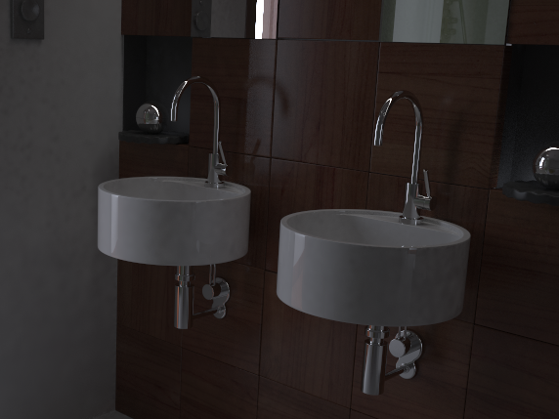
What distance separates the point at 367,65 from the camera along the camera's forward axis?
2.17 m

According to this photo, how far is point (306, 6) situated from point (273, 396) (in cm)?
108

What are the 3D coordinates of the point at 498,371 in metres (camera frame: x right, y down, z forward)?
(0.50, 0.37, 2.04)

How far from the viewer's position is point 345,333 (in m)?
2.30

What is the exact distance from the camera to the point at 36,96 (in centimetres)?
250

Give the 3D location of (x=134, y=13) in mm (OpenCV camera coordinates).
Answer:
(-448, -606, 2667)

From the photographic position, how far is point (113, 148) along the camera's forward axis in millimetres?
2764

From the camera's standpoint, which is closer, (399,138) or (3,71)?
(399,138)

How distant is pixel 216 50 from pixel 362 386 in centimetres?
103

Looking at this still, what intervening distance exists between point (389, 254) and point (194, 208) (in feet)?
1.94

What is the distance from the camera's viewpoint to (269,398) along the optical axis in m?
2.49

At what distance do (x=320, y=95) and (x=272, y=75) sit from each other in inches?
6.6

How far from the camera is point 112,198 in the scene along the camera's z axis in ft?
7.21

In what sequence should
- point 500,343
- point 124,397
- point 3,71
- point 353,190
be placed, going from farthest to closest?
point 124,397
point 3,71
point 353,190
point 500,343

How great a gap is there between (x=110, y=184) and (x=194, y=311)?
50 centimetres

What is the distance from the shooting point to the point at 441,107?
206 cm

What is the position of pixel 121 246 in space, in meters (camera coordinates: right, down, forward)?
(-0.40, 0.10, 2.20)

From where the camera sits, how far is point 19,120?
2.46 meters

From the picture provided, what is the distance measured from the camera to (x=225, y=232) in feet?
7.30

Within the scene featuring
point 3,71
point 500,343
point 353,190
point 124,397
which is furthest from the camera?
point 124,397

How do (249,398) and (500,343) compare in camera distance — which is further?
(249,398)

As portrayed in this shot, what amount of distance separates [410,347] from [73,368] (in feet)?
3.89

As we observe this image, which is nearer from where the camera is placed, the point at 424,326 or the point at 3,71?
the point at 424,326
